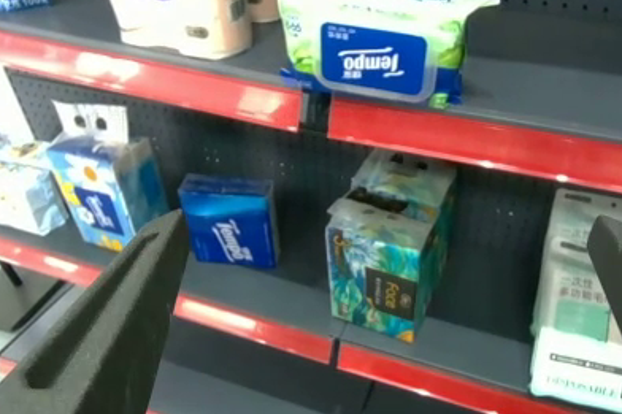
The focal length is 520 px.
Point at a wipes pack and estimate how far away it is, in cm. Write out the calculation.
Position in the image: (376, 42)
Opposite edges: (282, 22), (464, 52)
Size in the image = √((464 - 282)² + (52 - 22)²) = 184 px
Physical size ≈ 15.9 cm
Depth = focal length × physical size / size in the image = 520 × 15.9 / 184 = 44.9 cm
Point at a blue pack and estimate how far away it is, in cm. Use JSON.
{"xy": [229, 208], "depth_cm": 78.5}
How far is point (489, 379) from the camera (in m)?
0.701
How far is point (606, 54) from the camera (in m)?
0.564
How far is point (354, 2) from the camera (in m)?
0.426
